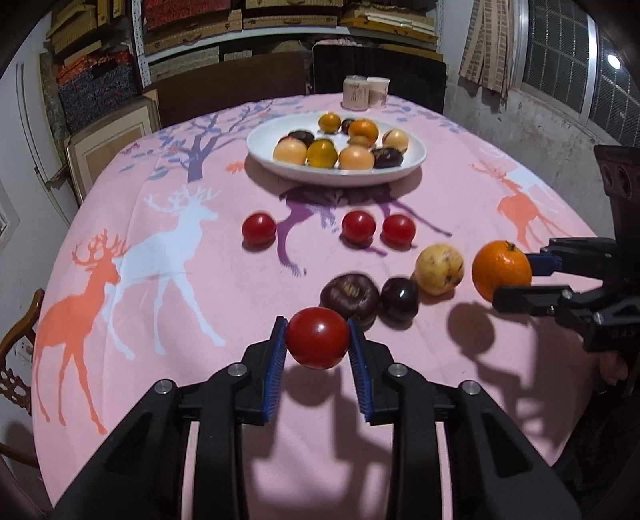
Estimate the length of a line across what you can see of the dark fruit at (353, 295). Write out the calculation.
Physical size: about 3.9 cm
Edge pixels: (326, 285), (377, 305)
Size in the image = sqrt((377 - 326)^2 + (305 - 285)^2) = 55 px
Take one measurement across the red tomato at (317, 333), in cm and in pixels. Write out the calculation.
Physical size: about 2.9 cm
Edge pixels: (317, 307), (317, 369)
Size in the image = 369 - 307 = 62 px
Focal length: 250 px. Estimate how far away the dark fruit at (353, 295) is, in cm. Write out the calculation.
Depth = focal length * physical size / size in the image = 250 * 3.9 / 55 = 17.7 cm
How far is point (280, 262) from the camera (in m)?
0.21
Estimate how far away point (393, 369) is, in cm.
7.6
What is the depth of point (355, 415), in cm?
12.8
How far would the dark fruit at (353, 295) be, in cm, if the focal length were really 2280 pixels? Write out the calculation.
Depth = focal length * physical size / size in the image = 2280 * 3.9 / 55 = 161.7 cm
